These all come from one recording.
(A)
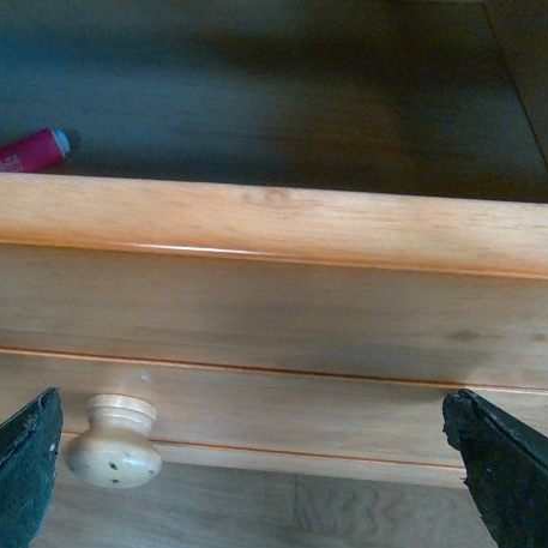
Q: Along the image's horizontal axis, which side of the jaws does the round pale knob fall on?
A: left
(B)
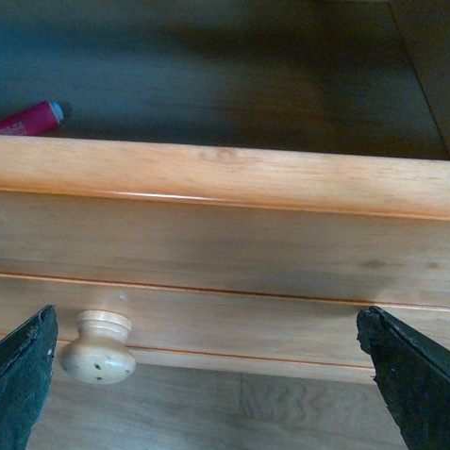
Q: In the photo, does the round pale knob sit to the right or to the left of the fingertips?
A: left
